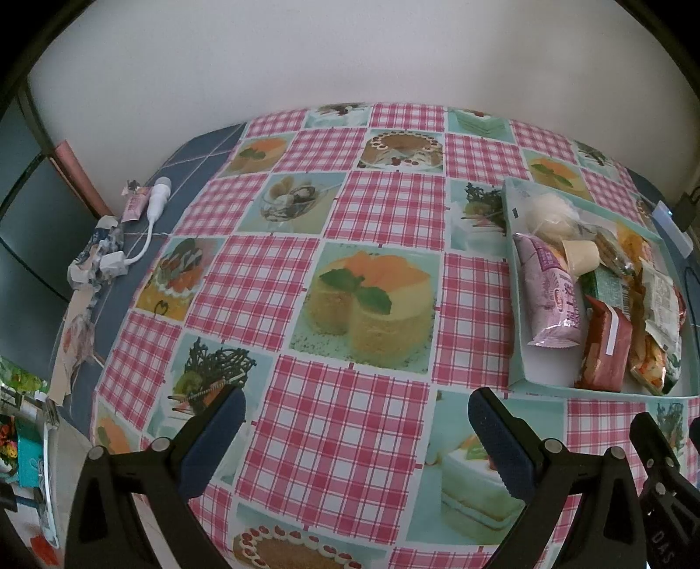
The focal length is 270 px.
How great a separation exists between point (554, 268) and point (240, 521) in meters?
0.321

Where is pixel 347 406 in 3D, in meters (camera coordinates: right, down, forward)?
(-0.005, 0.073, 0.192)

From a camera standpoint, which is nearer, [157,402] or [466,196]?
[157,402]

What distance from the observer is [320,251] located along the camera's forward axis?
26.5 cm

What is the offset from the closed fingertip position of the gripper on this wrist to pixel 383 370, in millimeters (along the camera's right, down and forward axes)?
(22, 13, 71)

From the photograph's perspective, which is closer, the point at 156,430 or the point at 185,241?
the point at 156,430

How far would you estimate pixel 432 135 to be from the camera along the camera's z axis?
0.343 meters

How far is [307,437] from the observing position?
0.183 meters

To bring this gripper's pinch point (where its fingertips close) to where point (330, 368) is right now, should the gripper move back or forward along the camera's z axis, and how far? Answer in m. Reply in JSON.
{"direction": "forward", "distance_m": 0.077}

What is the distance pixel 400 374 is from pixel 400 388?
0.038 feet

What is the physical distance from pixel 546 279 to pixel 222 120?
75.0 centimetres

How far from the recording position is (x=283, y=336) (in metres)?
0.226

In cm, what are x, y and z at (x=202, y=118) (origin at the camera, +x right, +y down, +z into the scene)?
(-40.4, -50.4, 49.9)

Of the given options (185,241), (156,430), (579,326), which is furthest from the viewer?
(185,241)

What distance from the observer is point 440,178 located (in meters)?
0.297

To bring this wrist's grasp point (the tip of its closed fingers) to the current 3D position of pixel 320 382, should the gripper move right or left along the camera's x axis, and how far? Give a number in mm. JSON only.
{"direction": "left", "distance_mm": 27}

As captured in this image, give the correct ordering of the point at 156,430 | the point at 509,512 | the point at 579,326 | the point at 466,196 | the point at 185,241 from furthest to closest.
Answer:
1. the point at 185,241
2. the point at 466,196
3. the point at 156,430
4. the point at 579,326
5. the point at 509,512

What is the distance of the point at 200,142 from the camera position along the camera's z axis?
0.514m

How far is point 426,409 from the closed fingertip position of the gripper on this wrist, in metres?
0.084

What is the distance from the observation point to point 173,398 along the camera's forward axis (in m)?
0.210

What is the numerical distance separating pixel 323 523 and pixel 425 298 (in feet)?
0.647

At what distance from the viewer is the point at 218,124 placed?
1.705ft

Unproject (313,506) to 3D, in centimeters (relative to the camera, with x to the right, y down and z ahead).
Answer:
(-2.9, 14.1, 15.3)

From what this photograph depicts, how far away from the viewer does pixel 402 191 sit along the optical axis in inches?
11.53

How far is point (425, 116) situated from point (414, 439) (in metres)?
0.462

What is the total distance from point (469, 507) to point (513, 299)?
6.48 inches
